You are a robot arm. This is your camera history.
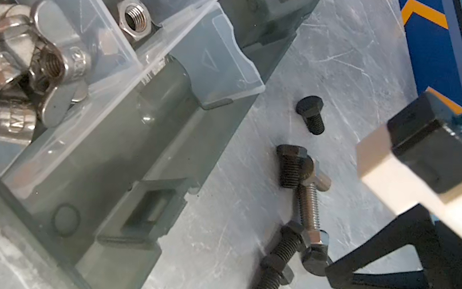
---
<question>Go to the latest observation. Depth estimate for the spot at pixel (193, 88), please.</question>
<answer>0.267 metres or so.</answer>
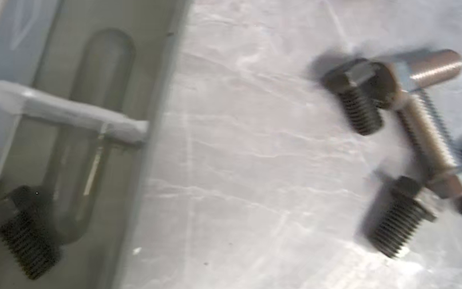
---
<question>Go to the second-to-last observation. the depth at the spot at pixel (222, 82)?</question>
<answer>It's about 0.252 metres away.</answer>
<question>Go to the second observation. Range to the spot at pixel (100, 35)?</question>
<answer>Maybe 0.182 metres.</answer>
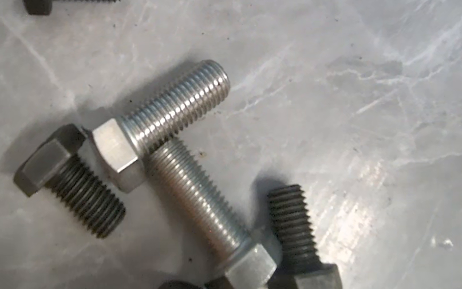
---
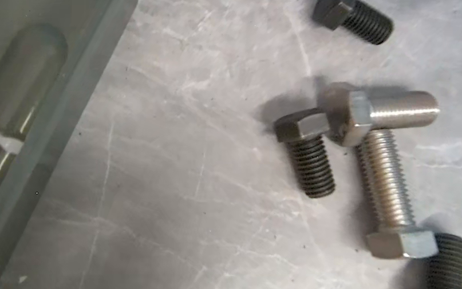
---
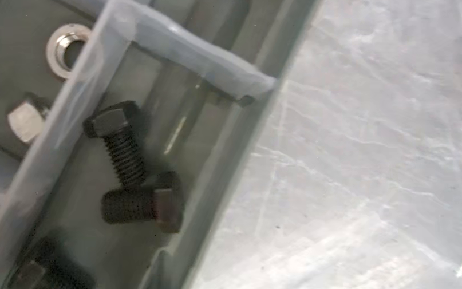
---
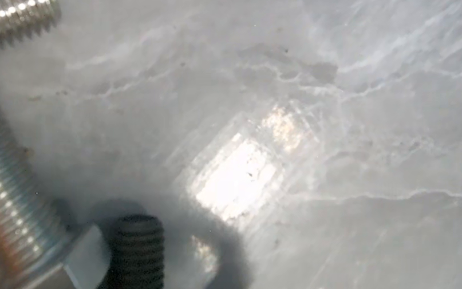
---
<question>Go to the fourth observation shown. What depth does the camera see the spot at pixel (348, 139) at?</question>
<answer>The spot at pixel (348, 139) sits about 0.171 metres away.</answer>
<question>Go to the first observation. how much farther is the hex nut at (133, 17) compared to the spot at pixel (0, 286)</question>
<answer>Roughly 0.056 metres farther from the camera.</answer>
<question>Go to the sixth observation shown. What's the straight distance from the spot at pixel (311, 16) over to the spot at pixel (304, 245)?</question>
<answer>It comes to 0.063 metres.</answer>
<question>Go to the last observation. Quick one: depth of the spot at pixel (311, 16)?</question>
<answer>Estimated at 0.112 metres.</answer>
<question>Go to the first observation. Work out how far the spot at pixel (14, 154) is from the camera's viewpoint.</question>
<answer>Around 0.159 metres.</answer>
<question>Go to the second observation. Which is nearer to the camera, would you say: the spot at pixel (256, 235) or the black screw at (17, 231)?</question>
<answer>It looks like the black screw at (17, 231) is nearer.</answer>
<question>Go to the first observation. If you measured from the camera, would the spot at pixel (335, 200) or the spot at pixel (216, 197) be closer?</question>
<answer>Looks like the spot at pixel (216, 197).</answer>
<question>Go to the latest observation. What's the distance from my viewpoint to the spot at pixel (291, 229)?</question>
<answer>Estimated at 0.120 metres.</answer>
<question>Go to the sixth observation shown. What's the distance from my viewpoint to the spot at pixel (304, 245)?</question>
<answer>0.122 metres or so.</answer>
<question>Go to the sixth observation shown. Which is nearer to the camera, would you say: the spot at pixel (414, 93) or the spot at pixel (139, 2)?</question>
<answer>Pretty sure it's the spot at pixel (139, 2).</answer>
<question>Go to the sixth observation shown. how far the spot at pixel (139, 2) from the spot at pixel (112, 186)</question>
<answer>Roughly 0.045 metres in a straight line.</answer>
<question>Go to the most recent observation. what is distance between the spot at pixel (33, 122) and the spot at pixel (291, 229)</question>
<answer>Straight line: 0.077 metres.</answer>
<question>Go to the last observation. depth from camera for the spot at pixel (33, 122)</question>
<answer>About 0.087 metres from the camera.</answer>
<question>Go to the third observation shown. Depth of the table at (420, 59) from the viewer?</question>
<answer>0.164 metres.</answer>
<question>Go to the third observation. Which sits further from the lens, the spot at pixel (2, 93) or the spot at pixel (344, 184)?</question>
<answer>It would be the spot at pixel (344, 184).</answer>
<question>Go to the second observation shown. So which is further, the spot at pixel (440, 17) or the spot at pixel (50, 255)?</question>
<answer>The spot at pixel (440, 17).</answer>
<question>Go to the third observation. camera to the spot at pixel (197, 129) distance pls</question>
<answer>Close to 0.141 metres.</answer>
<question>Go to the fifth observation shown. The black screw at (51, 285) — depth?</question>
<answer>Around 0.155 metres.</answer>
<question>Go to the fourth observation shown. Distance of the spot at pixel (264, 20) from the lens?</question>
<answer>I'd say 0.187 metres.</answer>
